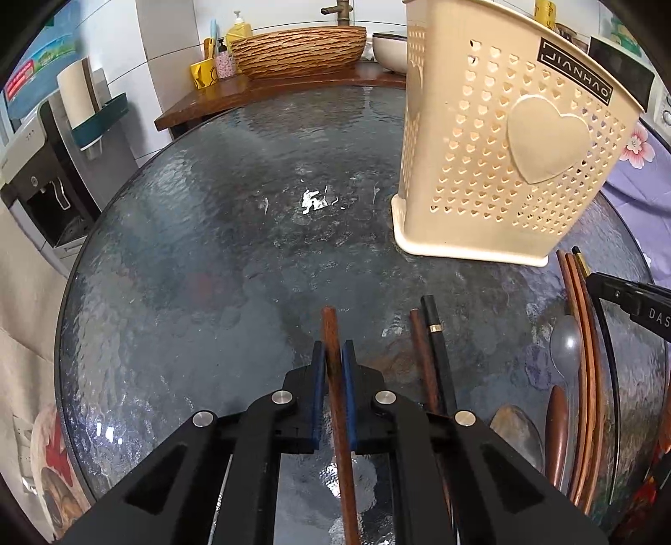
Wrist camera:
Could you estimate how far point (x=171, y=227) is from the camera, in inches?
That's 7.7 inches.
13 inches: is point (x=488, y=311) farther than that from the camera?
nope
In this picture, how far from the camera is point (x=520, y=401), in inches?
The camera is 4.3 inches from point (x=520, y=401).
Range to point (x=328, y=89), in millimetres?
418 millimetres or so.
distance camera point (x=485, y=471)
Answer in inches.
I'd say 1.7 inches.
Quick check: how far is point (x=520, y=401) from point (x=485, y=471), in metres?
Close to 0.099 metres.
